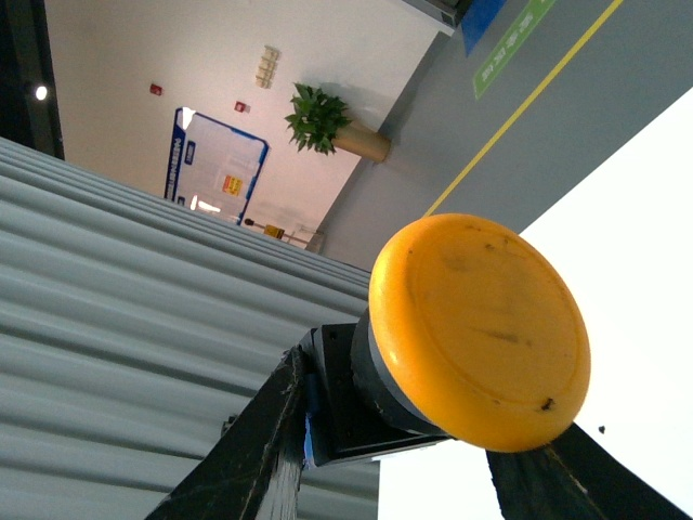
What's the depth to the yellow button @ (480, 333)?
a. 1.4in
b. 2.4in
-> b. 2.4in
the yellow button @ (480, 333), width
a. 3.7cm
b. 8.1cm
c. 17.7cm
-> a. 3.7cm
